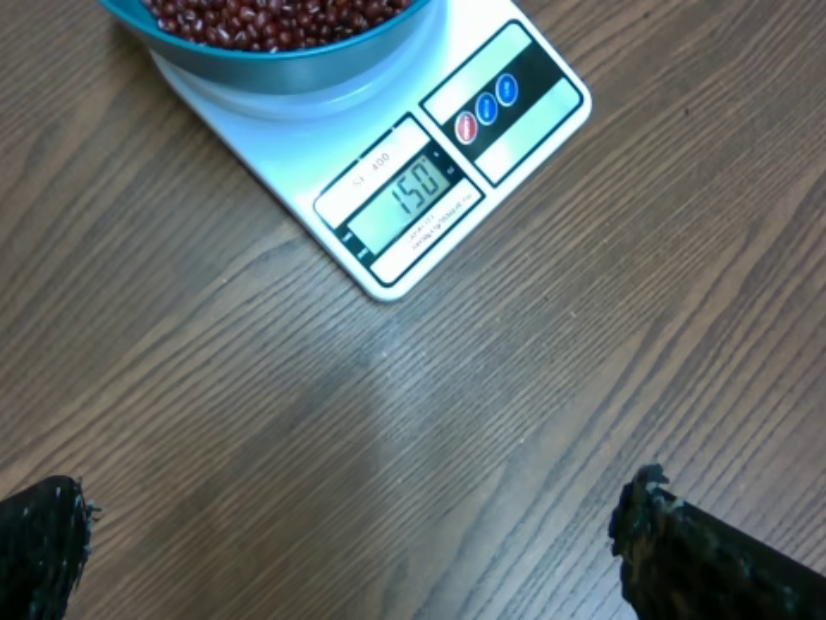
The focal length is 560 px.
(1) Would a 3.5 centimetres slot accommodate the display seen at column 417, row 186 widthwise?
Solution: yes
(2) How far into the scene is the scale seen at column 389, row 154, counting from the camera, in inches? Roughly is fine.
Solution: 11 inches
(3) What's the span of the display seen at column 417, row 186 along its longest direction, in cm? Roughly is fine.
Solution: 5 centimetres
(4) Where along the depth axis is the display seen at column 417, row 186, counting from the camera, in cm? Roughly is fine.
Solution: 27 centimetres
